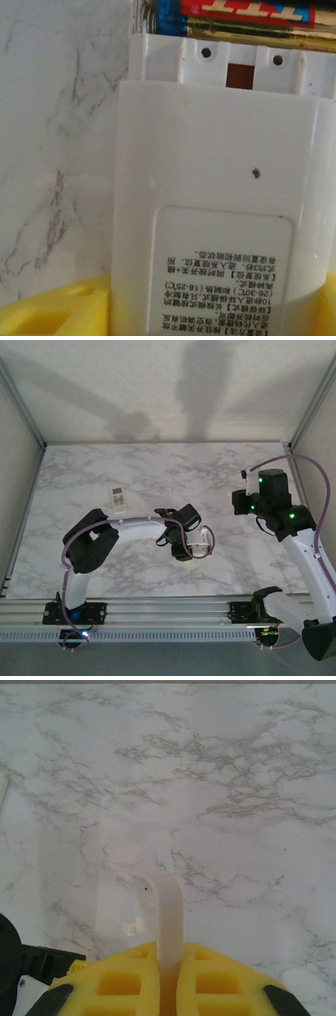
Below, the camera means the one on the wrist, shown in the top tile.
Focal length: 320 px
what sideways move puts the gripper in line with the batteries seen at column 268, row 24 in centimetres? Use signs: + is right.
1.1
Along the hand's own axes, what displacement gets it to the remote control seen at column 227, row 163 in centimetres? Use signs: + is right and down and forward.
(0.3, -4.7, -1.1)
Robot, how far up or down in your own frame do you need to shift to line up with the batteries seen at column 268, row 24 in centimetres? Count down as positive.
-7.1
